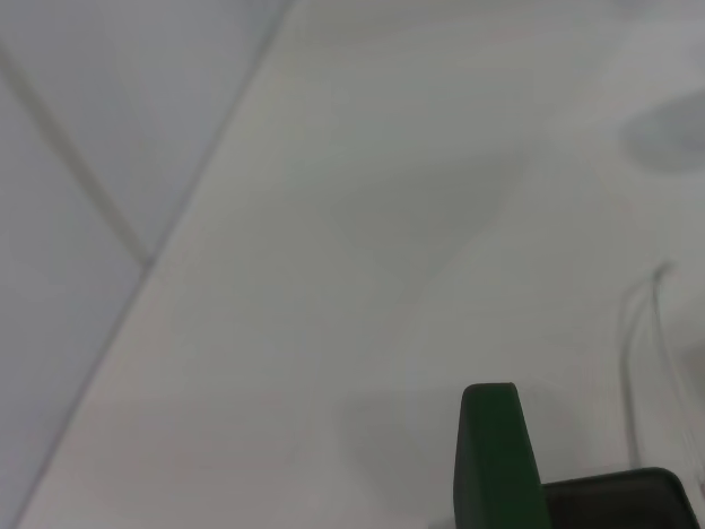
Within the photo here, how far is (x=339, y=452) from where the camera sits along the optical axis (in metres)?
0.33

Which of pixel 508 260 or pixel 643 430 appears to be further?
pixel 508 260

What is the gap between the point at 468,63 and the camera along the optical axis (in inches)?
19.99

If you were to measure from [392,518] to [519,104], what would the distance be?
28.4 centimetres

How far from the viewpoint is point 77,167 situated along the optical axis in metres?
0.38

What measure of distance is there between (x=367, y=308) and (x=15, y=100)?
209mm

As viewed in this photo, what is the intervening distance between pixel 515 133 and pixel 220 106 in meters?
0.22

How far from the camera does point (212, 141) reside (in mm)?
509

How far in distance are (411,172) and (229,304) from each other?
14.4 cm

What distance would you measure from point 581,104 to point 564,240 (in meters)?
0.11

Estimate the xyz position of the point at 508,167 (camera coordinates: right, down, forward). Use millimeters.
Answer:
(96, -59, 423)

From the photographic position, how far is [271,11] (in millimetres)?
596

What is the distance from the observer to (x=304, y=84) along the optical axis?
21.98 inches

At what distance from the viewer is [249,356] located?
1.259 ft

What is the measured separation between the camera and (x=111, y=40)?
0.41 meters

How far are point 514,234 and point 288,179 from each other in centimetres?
16.9

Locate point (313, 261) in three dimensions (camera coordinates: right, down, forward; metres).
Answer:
(-0.024, -0.002, 0.418)

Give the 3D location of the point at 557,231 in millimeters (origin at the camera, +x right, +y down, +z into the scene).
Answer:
(113, -18, 382)

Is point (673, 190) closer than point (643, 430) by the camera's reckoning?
No

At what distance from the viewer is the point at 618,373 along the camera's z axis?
32.0cm

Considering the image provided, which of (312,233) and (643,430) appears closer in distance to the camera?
(643,430)
